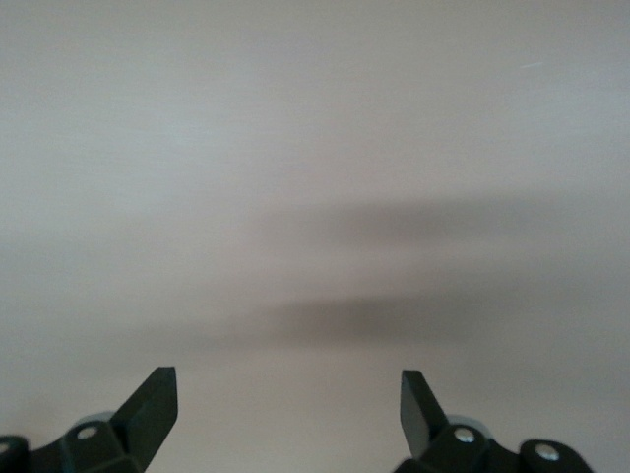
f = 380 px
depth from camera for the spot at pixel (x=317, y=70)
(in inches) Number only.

10

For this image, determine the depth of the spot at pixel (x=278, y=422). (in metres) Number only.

0.30

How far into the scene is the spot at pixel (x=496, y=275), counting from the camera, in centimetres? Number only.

28

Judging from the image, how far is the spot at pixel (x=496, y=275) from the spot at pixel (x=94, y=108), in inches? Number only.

12

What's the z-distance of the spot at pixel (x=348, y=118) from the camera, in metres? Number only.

0.26

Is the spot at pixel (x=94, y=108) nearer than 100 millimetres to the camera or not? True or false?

False

